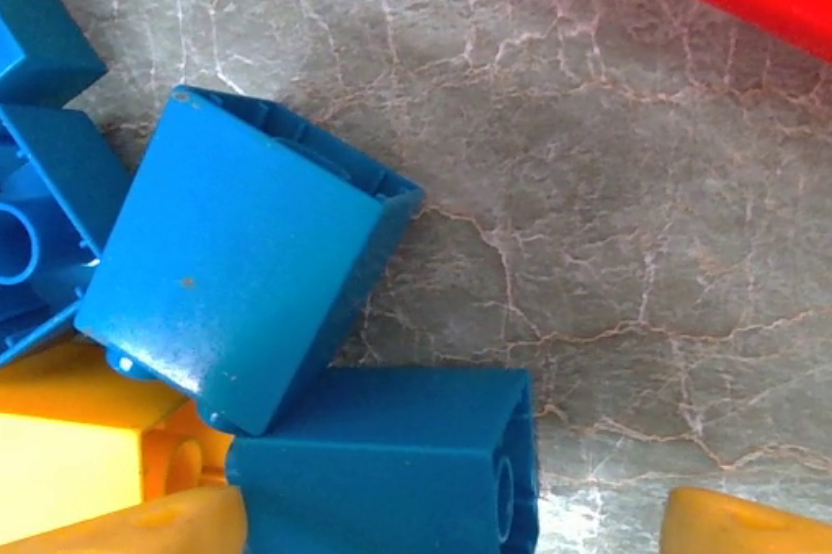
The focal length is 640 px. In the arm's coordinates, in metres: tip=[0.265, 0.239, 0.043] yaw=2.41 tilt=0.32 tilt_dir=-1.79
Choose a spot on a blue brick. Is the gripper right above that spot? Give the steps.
Blue brick: pixel (389, 504)
Spot straight below the gripper: (455, 517)
Gap right in the image: about -0.008 m
Gap up in the image: about 0.005 m
Image right, in the arm's axes = (cos(yaw), sin(yaw)) = (cos(2.41), sin(2.41)) = (-0.744, 0.668)
Image up, in the arm's axes = (-sin(yaw), cos(yaw)) = (-0.668, -0.744)
Move = gap right * image right + gap up * image up = -0.008 * (-0.744, 0.668) + 0.005 * (-0.668, -0.744) = (0.003, -0.009) m
Goal = tip + move = (0.265, 0.239) + (0.003, -0.009) = (0.268, 0.230) m
Length of the move = sqrt(0.003^2 + (-0.009)^2) = 0.009 m
Lined up (within 0.02 m)? 0.009 < 0.02, so yes
